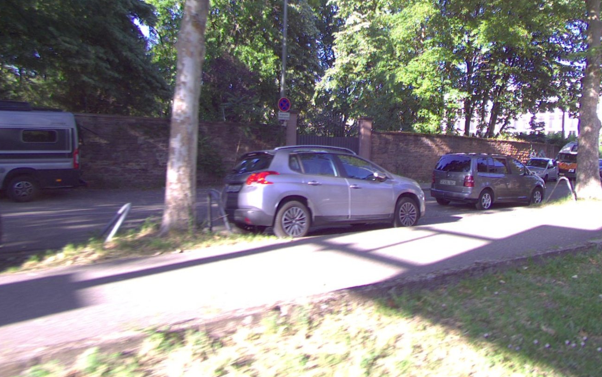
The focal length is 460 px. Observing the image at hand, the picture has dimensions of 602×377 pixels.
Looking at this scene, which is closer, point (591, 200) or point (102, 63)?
point (591, 200)

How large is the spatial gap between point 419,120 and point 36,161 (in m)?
20.4

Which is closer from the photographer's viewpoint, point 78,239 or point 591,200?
point 78,239

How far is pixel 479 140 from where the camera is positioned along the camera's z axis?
2797 centimetres

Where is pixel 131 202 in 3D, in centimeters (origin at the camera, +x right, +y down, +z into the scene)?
(-240, 18, 686)

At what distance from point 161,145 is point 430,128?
1608cm

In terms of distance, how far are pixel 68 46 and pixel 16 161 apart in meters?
5.46

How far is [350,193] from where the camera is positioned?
7.99 m

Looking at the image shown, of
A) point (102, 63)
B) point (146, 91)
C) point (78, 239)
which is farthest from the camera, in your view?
point (146, 91)

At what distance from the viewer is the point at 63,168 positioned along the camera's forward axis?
14071mm

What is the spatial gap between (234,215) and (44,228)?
3.81m

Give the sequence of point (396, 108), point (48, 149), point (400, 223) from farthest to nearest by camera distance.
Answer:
point (396, 108) > point (48, 149) > point (400, 223)

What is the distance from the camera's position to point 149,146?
17497 mm

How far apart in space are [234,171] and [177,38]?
2236 millimetres

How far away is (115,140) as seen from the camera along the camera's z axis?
672 inches

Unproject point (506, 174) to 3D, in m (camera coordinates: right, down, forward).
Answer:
(6.16, -0.39, 13.37)

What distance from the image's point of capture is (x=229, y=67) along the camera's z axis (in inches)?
1229

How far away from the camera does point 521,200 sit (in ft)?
50.8

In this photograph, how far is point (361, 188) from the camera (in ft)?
26.8

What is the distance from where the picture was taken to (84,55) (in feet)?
59.3

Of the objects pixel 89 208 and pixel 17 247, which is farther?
pixel 89 208

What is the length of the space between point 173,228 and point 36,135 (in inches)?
362

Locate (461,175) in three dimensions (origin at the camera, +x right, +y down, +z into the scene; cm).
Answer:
(461, -35, 1292)
